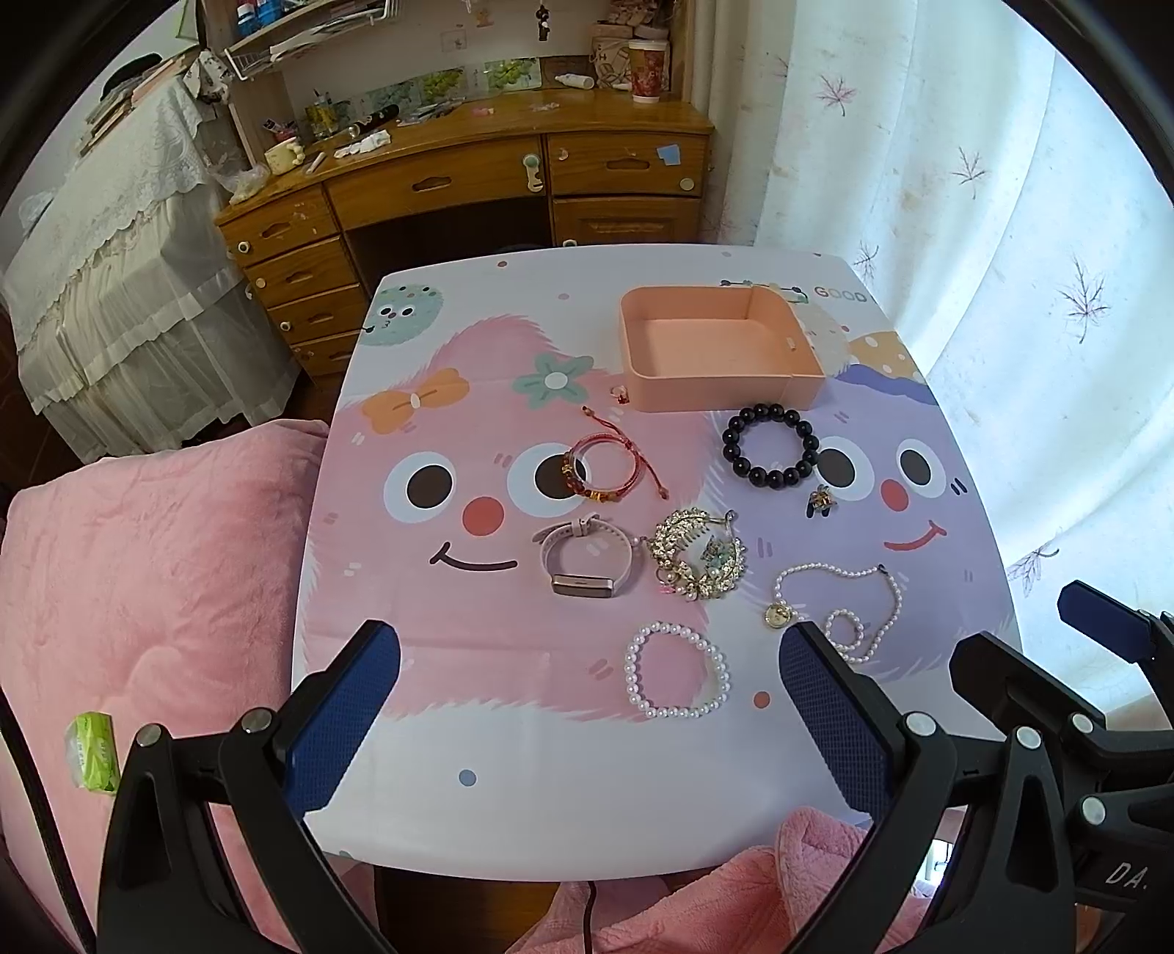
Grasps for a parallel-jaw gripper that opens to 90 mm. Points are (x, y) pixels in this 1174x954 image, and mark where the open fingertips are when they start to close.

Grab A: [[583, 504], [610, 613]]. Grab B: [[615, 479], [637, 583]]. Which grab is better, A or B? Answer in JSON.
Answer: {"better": "A", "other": "slips"}

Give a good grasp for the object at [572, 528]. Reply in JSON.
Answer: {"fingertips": [[577, 512], [594, 608]]}

